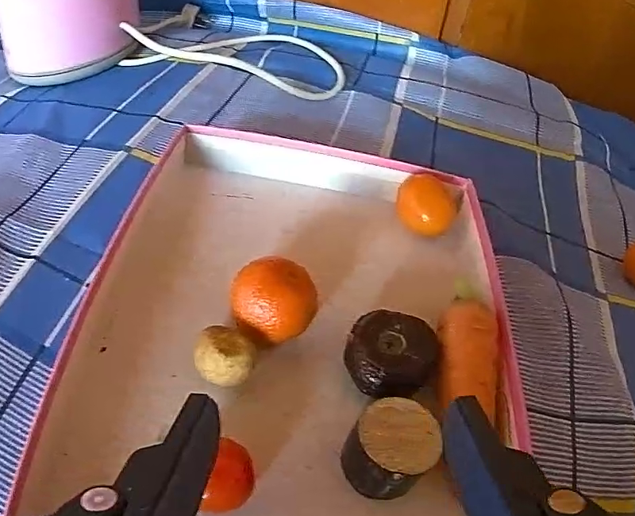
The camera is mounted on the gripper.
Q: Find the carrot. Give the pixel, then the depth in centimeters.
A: (x=469, y=357), 20.6 centimetres
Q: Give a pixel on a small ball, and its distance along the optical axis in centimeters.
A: (x=224, y=355), 19.1 centimetres
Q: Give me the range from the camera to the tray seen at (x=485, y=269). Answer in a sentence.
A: In camera coordinates, the tray seen at (x=485, y=269) has a depth of 24.9 centimetres.
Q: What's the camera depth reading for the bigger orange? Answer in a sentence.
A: From the viewpoint of this photo, the bigger orange is 20.5 centimetres away.
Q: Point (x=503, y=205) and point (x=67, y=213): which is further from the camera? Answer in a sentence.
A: In this photo, of point (x=503, y=205) and point (x=67, y=213), the more distant one is point (x=503, y=205).
